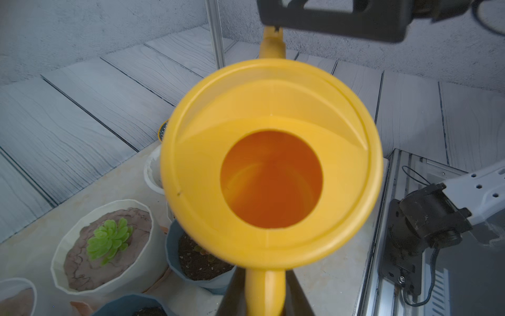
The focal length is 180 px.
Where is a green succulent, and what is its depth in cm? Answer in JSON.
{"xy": [109, 240], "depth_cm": 26.8}
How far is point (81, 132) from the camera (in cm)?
46.0
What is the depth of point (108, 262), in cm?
26.2
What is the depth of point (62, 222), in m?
0.419
